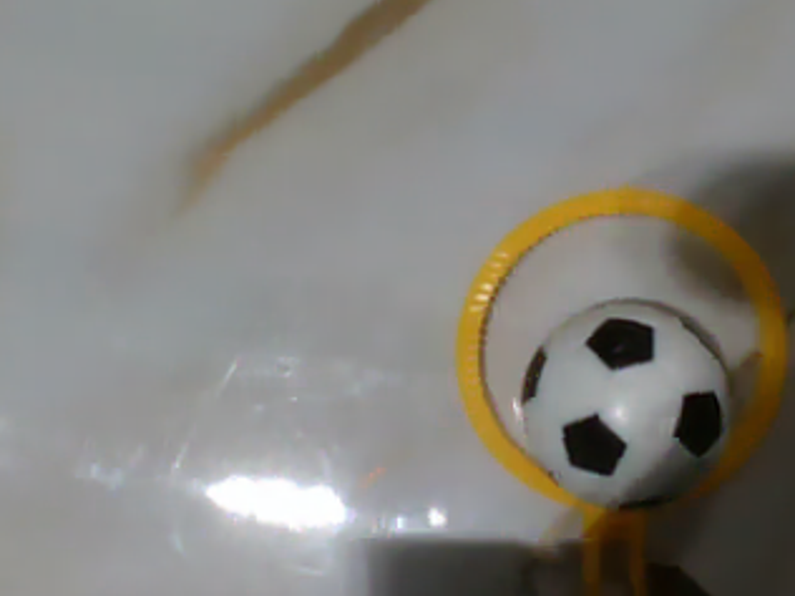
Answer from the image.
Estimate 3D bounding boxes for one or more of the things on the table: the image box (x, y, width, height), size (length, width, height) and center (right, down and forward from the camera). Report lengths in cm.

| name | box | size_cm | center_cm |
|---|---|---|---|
| black and white ball | [518, 299, 214, 209] | [4.0, 3.7, 2.0] | [4.4, 2.0, 22.1] |

